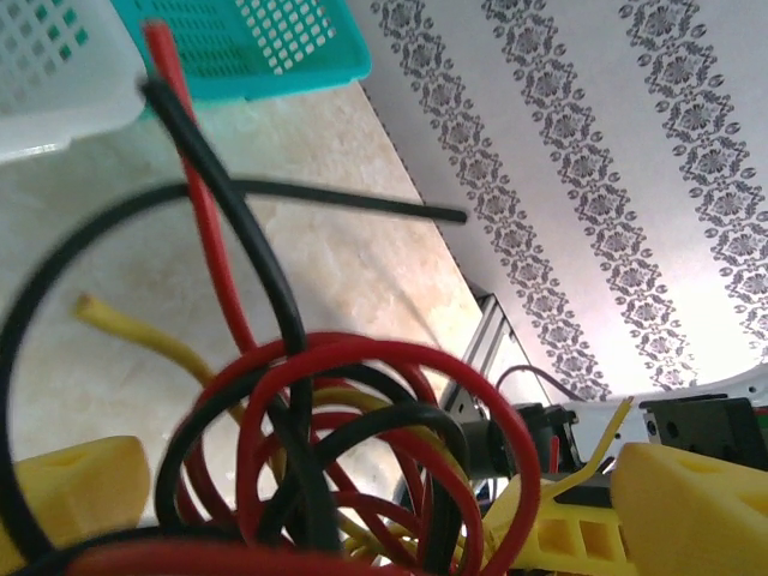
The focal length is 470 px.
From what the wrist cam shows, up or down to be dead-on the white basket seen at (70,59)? up
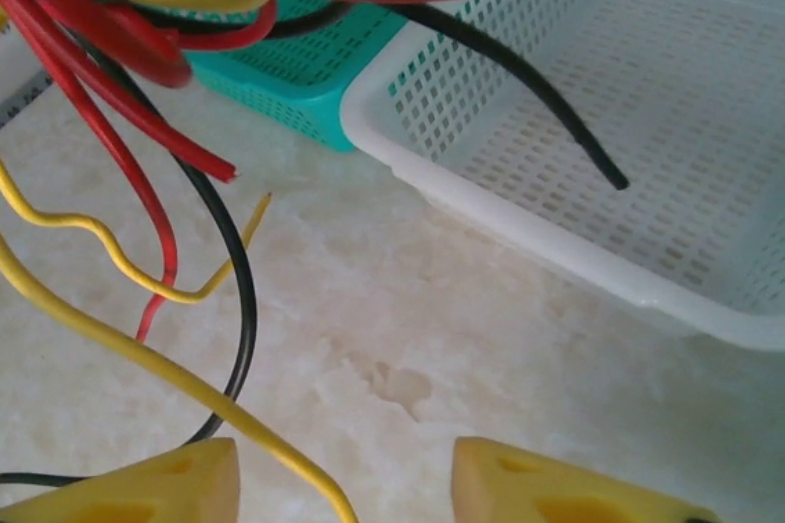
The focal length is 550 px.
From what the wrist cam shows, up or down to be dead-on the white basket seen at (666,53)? up
